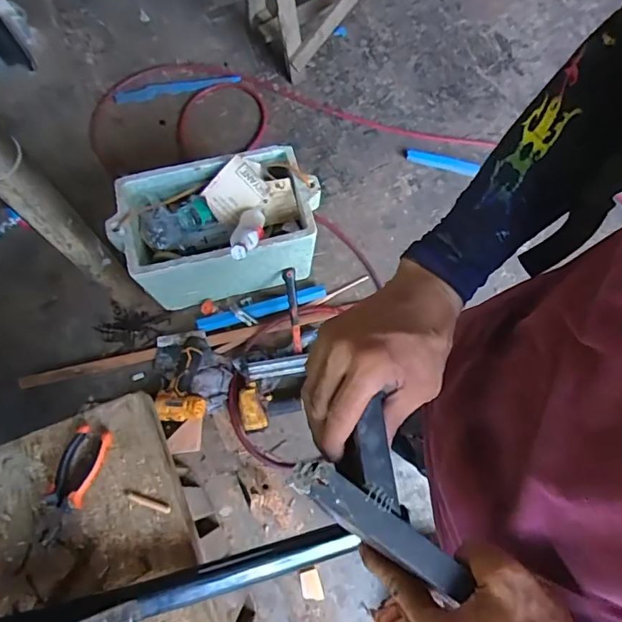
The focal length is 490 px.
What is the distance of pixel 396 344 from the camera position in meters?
0.333

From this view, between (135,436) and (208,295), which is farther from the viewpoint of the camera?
(208,295)

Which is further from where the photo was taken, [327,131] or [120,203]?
[327,131]

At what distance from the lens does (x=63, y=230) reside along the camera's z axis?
0.872m

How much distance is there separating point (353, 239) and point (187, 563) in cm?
92.9

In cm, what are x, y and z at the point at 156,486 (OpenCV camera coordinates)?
(-20.6, 23.3, 65.5)

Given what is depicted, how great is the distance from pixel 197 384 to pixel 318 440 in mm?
885

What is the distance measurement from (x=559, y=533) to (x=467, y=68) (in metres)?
1.537

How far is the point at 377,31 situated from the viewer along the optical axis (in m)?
1.578

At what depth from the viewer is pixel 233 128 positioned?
1.475m

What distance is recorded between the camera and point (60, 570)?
0.623 metres

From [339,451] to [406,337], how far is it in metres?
0.095

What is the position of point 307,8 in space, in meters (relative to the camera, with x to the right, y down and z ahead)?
(-0.010, -0.924, 1.457)

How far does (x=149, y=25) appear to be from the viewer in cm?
162.2

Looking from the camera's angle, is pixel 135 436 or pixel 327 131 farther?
pixel 327 131

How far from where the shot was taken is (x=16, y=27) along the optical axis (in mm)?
1556

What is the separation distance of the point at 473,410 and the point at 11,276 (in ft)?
4.331

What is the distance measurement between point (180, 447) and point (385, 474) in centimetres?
89.2

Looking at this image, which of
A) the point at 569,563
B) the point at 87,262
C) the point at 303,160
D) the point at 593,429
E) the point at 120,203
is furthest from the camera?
the point at 303,160

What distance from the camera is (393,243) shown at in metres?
1.362

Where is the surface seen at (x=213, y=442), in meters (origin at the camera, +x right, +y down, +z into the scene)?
(-0.231, 0.311, 1.165)

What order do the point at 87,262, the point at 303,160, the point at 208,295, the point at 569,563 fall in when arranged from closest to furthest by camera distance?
the point at 569,563
the point at 87,262
the point at 208,295
the point at 303,160

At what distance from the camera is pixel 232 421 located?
122.5cm
